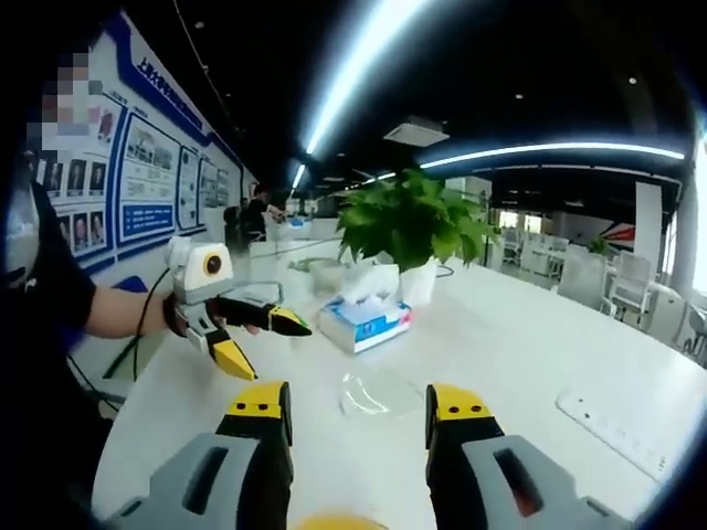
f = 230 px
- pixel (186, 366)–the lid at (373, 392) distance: 0.286 metres
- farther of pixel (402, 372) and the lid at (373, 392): Pixel (402, 372)
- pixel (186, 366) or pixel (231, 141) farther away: Pixel (231, 141)
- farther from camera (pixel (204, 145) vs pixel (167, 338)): Pixel (204, 145)
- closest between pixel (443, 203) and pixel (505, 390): Pixel (505, 390)
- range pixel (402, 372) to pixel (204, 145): 4.038 metres
